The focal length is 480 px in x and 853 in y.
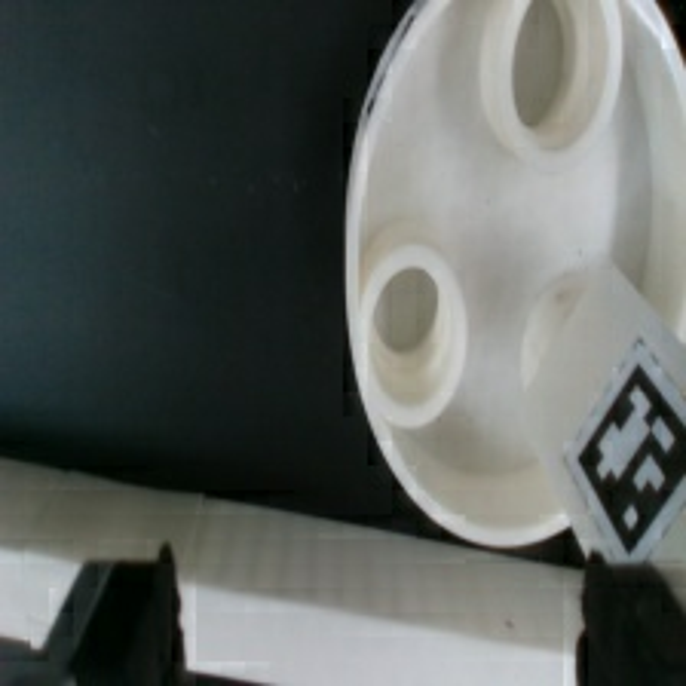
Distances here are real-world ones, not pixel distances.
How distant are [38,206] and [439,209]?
0.442 ft

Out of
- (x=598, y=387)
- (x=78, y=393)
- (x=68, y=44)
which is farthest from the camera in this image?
(x=78, y=393)

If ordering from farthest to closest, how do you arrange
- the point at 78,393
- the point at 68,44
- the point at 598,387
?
the point at 78,393, the point at 68,44, the point at 598,387

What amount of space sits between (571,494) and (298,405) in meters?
0.09

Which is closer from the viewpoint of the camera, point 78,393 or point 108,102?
point 108,102

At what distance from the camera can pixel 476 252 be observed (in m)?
0.16

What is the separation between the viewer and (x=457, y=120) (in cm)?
15.0

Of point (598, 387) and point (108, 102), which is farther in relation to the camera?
point (108, 102)

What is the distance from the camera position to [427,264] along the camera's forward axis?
0.14m

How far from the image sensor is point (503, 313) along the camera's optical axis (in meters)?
0.16

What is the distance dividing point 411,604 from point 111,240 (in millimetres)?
125

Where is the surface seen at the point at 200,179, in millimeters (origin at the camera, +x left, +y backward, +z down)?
(49, -163, -30)

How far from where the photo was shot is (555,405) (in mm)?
135

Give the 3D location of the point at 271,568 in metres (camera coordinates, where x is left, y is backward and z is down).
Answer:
(0.027, -0.169, 0.045)

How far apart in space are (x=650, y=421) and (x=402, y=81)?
8.2 centimetres

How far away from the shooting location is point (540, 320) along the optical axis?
0.536 feet

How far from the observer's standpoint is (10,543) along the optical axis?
15.8cm

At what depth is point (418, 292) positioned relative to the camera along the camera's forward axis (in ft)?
0.53

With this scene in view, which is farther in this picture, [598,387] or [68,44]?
[68,44]

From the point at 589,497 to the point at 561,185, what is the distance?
61mm

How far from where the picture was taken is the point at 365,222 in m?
0.15

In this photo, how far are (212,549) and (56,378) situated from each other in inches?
2.68

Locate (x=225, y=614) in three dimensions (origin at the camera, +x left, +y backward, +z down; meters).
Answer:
(0.041, -0.161, 0.052)
